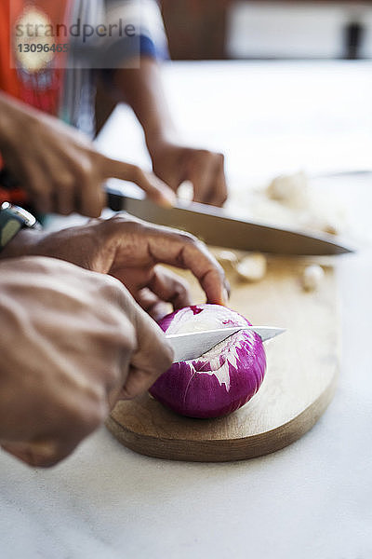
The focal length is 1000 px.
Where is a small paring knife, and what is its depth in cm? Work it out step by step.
Location: (211, 340)
Edges: (172, 347), (284, 328)
Span in pixels = √((284 - 172)² + (347 - 328)²) = 114 px
Real span ≈ 7.2 cm
Distance = focal length · real span / span in pixels = 1000 · 7.2 / 114 = 63.2 cm
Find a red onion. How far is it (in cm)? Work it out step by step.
Location: (213, 367)
Edges: (192, 416), (232, 310)
Span in pixels = √((232 - 192)² + (416 - 310)²) = 113 px
Real span ≈ 7.3 cm
Distance = focal length · real span / span in pixels = 1000 · 7.3 / 113 = 64.6 cm
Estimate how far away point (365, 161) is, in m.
1.067
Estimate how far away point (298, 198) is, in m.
0.929
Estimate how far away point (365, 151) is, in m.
1.090
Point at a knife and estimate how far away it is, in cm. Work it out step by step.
Location: (226, 226)
Edges: (109, 200), (352, 251)
Span in pixels = √((352 - 109)² + (251 - 200)²) = 248 px
Real span ≈ 21.0 cm
Distance = focal length · real span / span in pixels = 1000 · 21.0 / 248 = 84.7 cm
